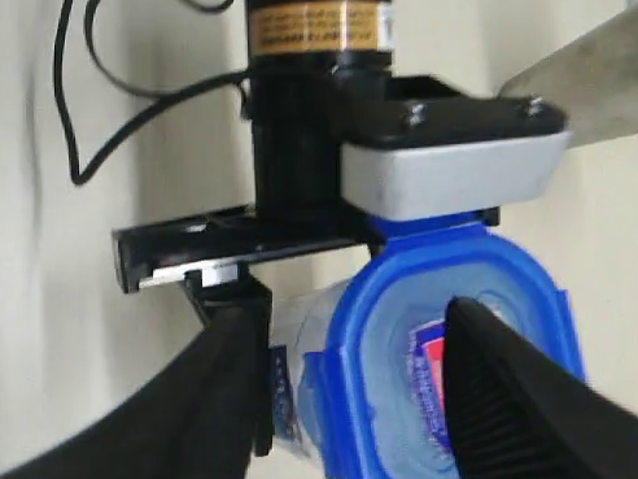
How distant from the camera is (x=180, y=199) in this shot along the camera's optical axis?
0.349 meters

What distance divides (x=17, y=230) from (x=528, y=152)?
24.3 cm

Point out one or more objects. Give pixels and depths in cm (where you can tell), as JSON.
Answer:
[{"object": "red-and-white sticker", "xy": [428, 364], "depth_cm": 15.6}, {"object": "container", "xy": [292, 374]}, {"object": "lid", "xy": [390, 300], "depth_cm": 15.5}]

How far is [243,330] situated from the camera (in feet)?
0.348

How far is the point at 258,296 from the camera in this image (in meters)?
0.187

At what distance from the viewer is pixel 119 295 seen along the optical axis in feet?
1.072

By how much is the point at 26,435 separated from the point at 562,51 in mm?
405

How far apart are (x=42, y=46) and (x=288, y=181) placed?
0.641ft

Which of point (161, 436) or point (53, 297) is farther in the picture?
point (53, 297)

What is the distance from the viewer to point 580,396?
8.2cm

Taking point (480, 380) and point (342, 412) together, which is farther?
point (342, 412)

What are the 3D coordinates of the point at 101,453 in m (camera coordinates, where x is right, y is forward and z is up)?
(-0.023, 0.070, -0.023)

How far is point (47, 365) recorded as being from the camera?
306mm

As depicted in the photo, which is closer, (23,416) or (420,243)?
(420,243)

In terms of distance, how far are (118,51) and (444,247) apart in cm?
25.0

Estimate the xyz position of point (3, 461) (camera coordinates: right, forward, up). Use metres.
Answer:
(-0.139, 0.292, -0.098)

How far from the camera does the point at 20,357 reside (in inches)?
11.83

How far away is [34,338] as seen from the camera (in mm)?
304
